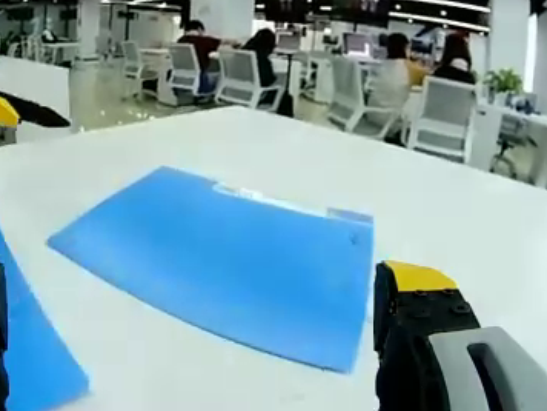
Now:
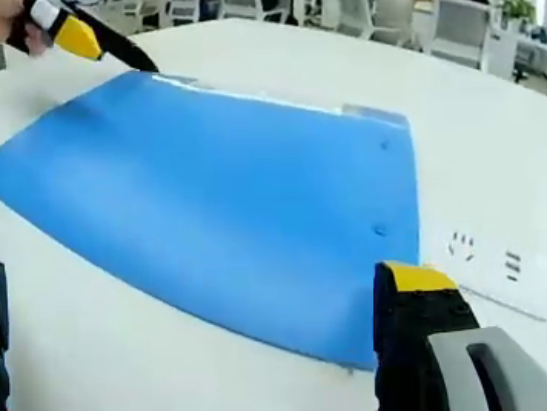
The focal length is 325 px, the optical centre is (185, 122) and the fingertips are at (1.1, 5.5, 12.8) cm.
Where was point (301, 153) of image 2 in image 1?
[293, 245]
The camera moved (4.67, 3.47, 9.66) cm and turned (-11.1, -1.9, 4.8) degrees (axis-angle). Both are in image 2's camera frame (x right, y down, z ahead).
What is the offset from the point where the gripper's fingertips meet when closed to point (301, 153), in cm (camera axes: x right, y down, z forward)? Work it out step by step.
Same point in image 1: (293, 245)
Lens distortion: too large to triangulate
Depth by eye: about 22.8 cm
Right of the camera: about 8.6 cm
Down from the camera: about 2.2 cm
Offset = (right, down, depth) - fingertips = (8.6, 2.2, 22.8) - (1.1, 5.5, 12.8) = (7.5, -3.3, 10.0) cm
Between the fingers? no
